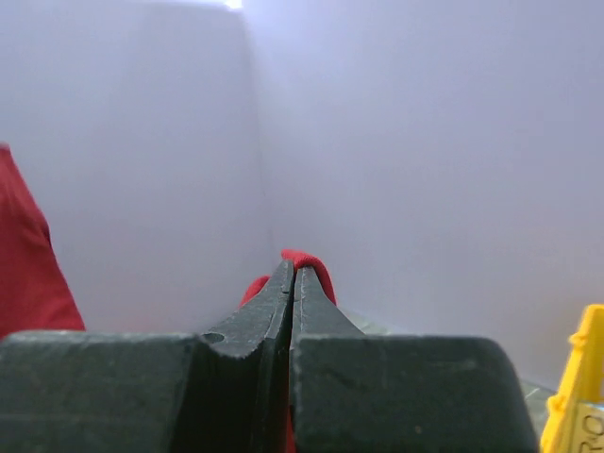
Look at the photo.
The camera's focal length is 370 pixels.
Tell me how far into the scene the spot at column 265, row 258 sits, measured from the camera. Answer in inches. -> I'd estimate 49 inches.
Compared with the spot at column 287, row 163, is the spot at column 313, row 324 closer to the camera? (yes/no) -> Yes
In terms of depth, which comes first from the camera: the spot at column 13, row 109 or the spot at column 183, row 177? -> Pretty sure it's the spot at column 13, row 109.
